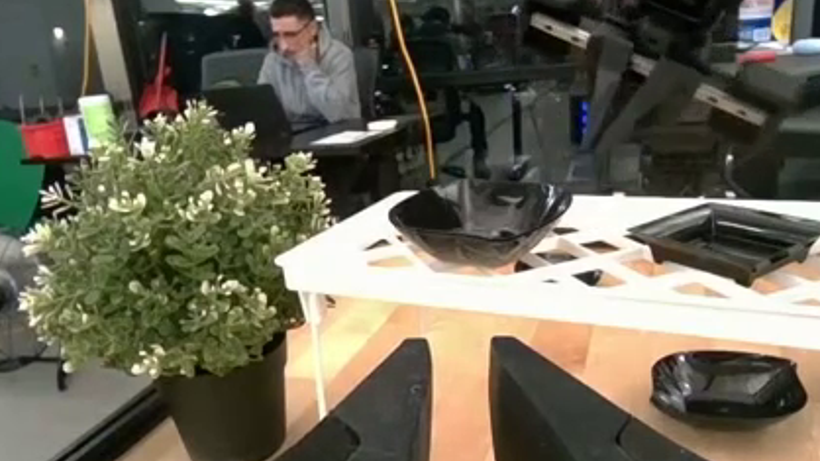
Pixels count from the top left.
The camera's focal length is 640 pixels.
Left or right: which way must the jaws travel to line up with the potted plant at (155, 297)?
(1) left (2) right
(1) left
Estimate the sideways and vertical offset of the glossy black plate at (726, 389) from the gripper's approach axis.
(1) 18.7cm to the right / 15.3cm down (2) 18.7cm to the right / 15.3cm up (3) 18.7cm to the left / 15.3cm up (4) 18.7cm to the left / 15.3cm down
(1) 18.7cm to the right / 15.3cm down
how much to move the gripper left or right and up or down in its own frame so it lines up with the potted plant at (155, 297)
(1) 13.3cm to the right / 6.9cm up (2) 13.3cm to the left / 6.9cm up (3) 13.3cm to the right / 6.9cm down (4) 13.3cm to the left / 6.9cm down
(4) 13.3cm to the left / 6.9cm down
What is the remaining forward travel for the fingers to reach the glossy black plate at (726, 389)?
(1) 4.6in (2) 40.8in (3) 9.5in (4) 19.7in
(3) 9.5in
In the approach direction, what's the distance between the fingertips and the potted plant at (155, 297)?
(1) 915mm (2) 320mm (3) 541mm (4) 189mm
(4) 189mm
